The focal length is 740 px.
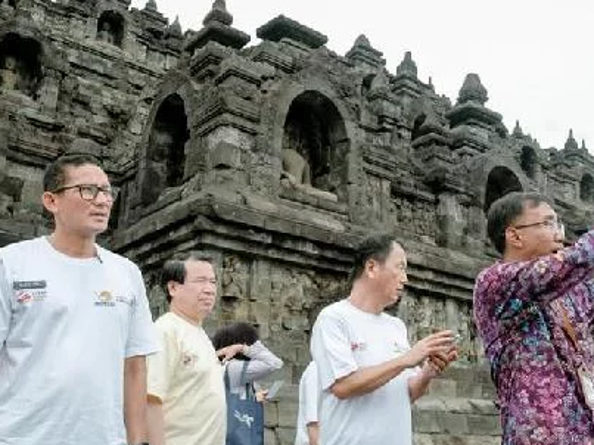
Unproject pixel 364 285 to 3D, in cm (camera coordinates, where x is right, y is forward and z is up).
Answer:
(33, 359, -31)

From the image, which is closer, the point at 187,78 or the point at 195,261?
the point at 195,261

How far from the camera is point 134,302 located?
3.02 metres

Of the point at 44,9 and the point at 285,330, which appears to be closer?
the point at 285,330

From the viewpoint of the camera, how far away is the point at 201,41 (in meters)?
11.4

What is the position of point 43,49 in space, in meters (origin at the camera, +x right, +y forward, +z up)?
(-6.81, 20.85, 4.67)

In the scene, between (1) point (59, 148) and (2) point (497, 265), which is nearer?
(2) point (497, 265)

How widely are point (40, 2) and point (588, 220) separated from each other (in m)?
21.7

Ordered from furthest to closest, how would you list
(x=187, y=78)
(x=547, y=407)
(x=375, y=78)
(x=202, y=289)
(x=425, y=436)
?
(x=375, y=78) → (x=187, y=78) → (x=425, y=436) → (x=202, y=289) → (x=547, y=407)

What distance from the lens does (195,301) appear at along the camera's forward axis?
13.8ft

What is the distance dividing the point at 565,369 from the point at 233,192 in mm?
6907

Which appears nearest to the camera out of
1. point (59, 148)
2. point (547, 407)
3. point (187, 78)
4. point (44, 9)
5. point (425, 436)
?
point (547, 407)

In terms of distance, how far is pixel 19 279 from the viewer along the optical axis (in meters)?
2.75

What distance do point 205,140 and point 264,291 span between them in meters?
2.32

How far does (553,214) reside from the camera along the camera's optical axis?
291 centimetres

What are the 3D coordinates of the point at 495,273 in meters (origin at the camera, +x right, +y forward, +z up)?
(0.78, 2.84, -0.20)

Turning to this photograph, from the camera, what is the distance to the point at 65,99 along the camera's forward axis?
2076 centimetres

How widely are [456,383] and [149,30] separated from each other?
25117 mm

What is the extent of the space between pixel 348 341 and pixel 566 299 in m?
0.99

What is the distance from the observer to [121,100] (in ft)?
84.5

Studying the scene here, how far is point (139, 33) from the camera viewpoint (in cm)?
3023

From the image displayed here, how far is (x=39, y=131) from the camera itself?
13.6 metres

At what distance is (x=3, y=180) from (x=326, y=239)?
571cm
